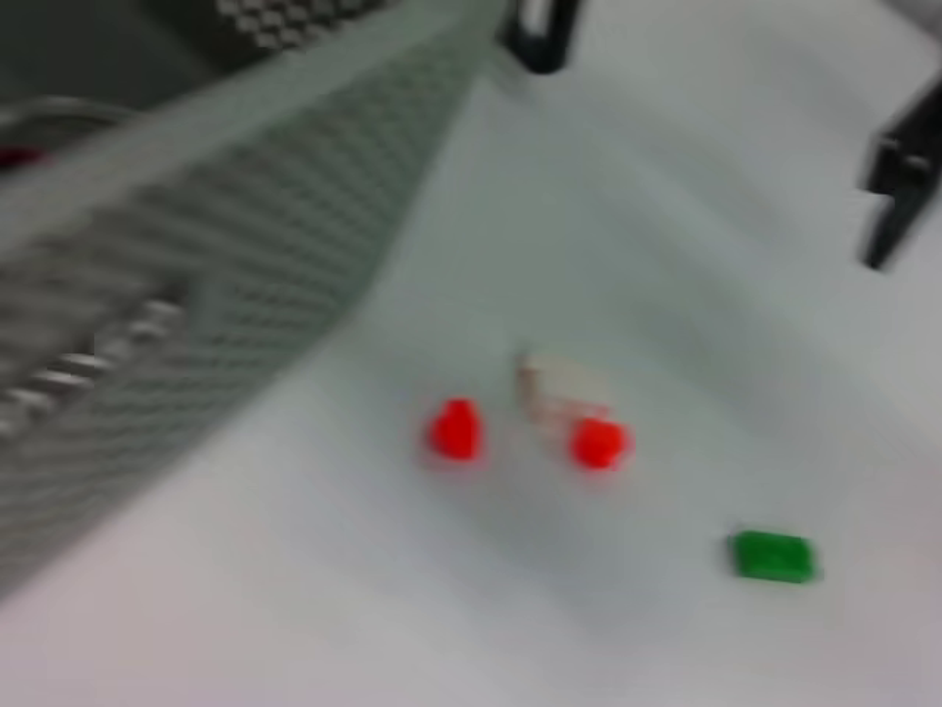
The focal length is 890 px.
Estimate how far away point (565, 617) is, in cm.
29.7
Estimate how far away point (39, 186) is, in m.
0.127
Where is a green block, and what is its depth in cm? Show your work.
Pixel: (763, 556)
Endpoints: (732, 551), (814, 562)
Size in pixels = √((814 − 732)² + (562 − 551)²) = 83 px
Actual size ≈ 3.2 cm
Distance = focal length × actual size / size in pixels = 890 × 3.2 / 83 = 34.3 cm
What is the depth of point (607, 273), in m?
0.398
